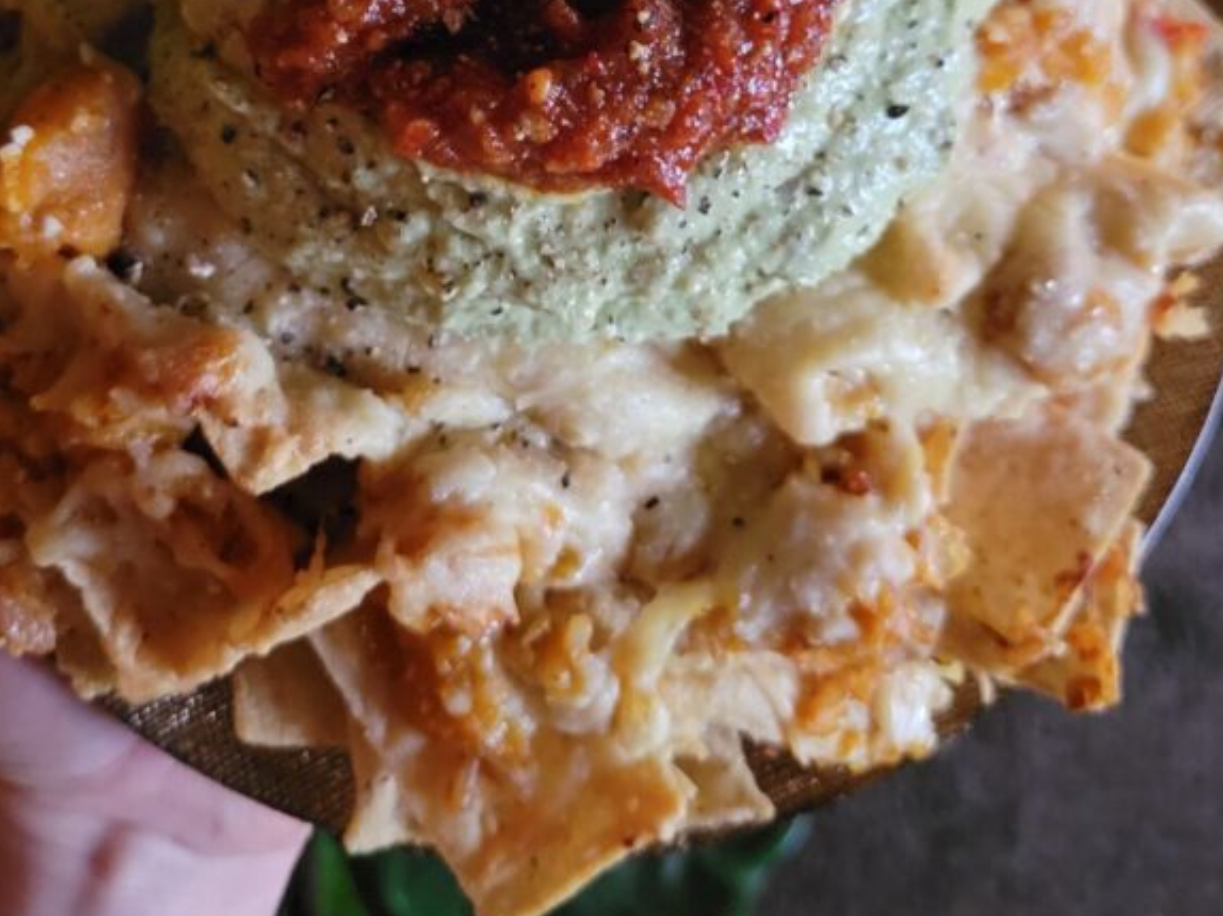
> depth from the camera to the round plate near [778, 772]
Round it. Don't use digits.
Forty-seven centimetres.
